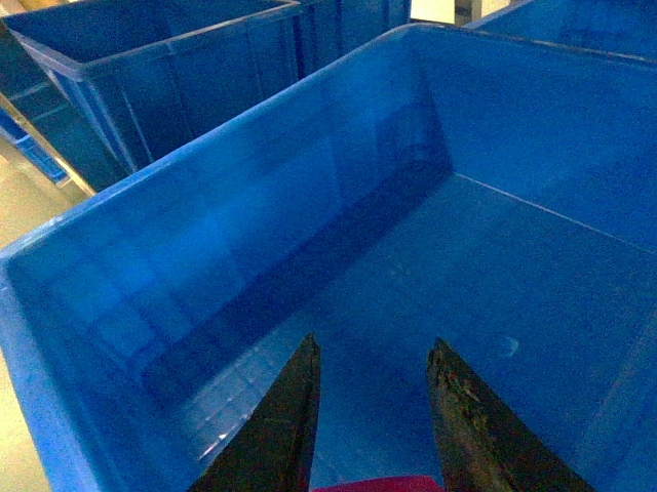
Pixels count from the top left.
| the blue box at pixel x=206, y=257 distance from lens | 0.352 meters |
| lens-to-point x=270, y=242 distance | 0.401 meters |
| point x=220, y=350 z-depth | 0.361 meters |
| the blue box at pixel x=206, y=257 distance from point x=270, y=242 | 0.069 meters |
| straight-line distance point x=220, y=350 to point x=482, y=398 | 0.317 meters |
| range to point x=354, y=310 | 0.378 meters |
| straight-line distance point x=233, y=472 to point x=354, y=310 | 0.319 meters |
